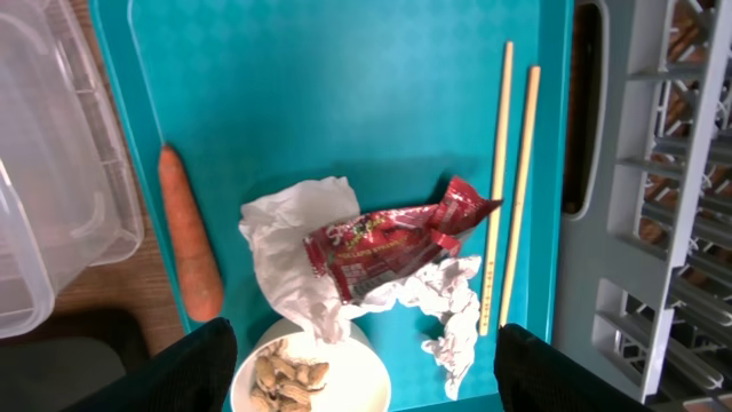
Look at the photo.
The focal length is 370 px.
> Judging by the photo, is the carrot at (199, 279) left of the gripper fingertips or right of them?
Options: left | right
left
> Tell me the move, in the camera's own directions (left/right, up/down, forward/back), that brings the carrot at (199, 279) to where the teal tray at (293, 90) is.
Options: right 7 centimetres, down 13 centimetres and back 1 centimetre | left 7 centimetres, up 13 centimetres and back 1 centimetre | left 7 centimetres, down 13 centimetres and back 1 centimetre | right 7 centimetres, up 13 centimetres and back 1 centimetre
right 7 centimetres, up 13 centimetres and back 1 centimetre
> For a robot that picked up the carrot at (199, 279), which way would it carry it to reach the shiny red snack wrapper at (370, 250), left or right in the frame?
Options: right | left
right
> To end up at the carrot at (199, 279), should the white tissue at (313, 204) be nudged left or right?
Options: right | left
left
